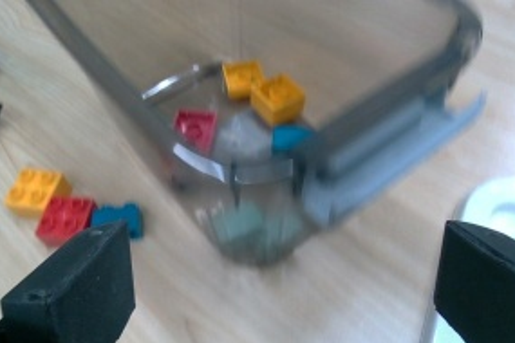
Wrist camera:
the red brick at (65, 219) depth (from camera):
257 mm
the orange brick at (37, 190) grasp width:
43 mm
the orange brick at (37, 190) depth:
269 mm
